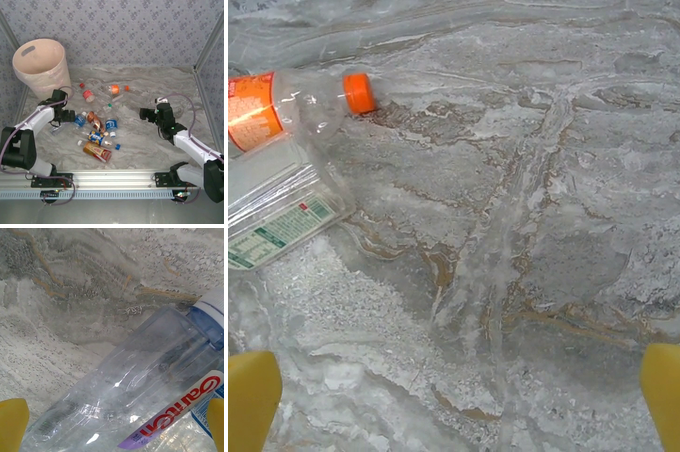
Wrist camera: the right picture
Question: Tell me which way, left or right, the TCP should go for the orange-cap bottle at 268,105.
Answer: left

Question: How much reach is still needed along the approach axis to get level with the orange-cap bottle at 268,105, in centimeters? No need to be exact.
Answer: 22 cm

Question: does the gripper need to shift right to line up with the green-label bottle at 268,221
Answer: no

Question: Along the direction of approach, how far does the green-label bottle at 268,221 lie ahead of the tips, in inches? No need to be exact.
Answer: 5 in

